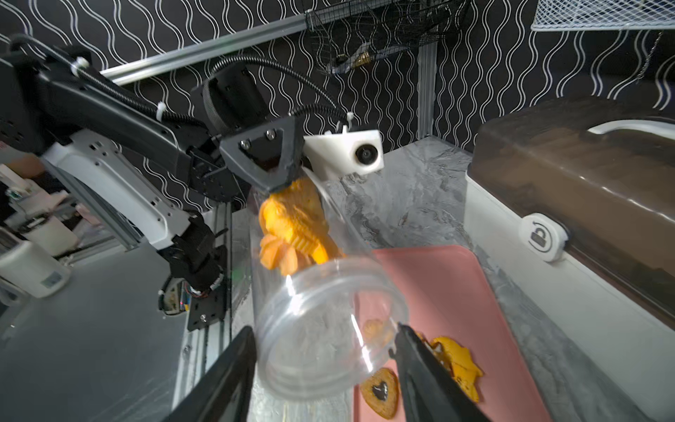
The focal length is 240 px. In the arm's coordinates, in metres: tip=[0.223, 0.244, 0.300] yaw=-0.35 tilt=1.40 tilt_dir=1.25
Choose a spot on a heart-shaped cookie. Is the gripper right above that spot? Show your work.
Heart-shaped cookie: pixel (378, 387)
Going straight down, the gripper lands at: (328, 341)
Offset right in the image ≈ 0.021 m
Offset up in the image ≈ 0.071 m (as if seen from straight overhead; perspective puts the point's pixel below the landing spot)
Image right, in the arm's axes = (cos(yaw), sin(yaw)) = (cos(-0.35), sin(-0.35)) = (0.939, -0.343)
Image up, in the arm's axes = (-sin(yaw), cos(yaw)) = (0.343, 0.939)
Move = offset right × image right + offset up × image up = 0.021 × (0.939, -0.343) + 0.071 × (0.343, 0.939) = (0.044, 0.059) m
New position = tip + move = (0.223, 0.244) + (0.044, 0.059) = (0.267, 0.303) m
Distance to move = √(0.044² + 0.059²) = 0.074 m
Lined up (within 0.02 m)? 0.074 ≥ 0.02, so no
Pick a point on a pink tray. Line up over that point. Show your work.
Pink tray: pixel (437, 274)
Going straight down, the gripper lands at: (328, 341)
Offset right in the image ≈ 0.152 m
Offset up in the image ≈ 0.228 m
Image right, in the arm's axes = (cos(yaw), sin(yaw)) = (cos(-0.35), sin(-0.35)) = (0.939, -0.343)
Image up, in the arm's axes = (-sin(yaw), cos(yaw)) = (0.343, 0.939)
Move = offset right × image right + offset up × image up = 0.152 × (0.939, -0.343) + 0.228 × (0.343, 0.939) = (0.221, 0.162) m
New position = tip + move = (0.223, 0.244) + (0.221, 0.162) = (0.444, 0.406) m
Distance to move = √(0.221² + 0.162²) = 0.274 m
Lined up to begin with (within 0.02 m)? 0.274 ≥ 0.02, so no
